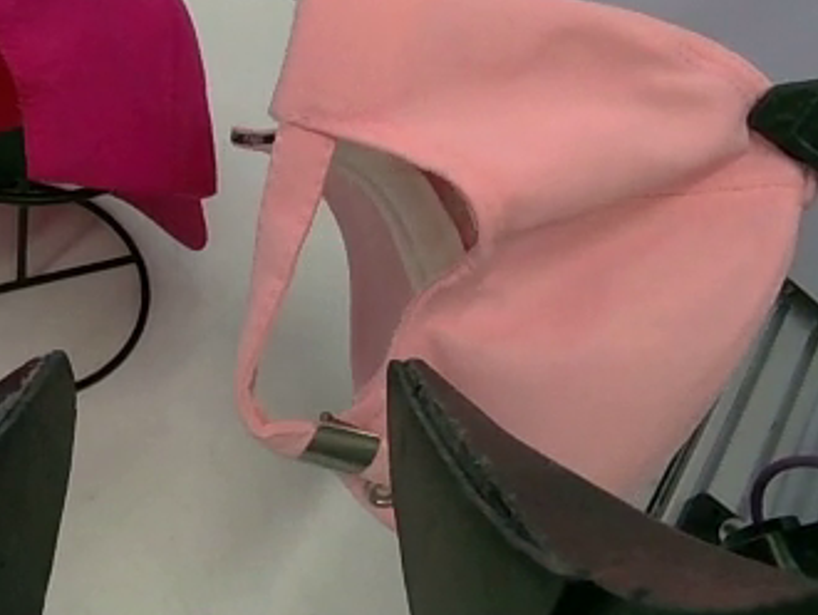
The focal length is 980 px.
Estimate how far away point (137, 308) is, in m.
0.573
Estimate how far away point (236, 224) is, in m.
0.627
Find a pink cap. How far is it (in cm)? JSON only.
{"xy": [65, 38], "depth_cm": 35.4}
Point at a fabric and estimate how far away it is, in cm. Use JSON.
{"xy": [566, 219], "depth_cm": 25.7}
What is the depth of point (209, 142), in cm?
42.5
